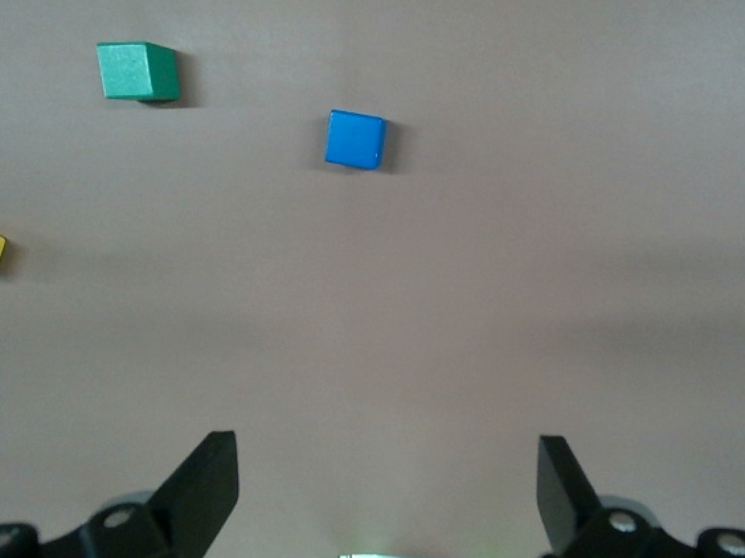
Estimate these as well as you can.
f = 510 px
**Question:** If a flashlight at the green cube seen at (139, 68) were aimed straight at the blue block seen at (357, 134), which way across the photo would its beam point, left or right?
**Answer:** right

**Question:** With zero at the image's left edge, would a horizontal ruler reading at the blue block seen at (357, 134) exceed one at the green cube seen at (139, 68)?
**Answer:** yes

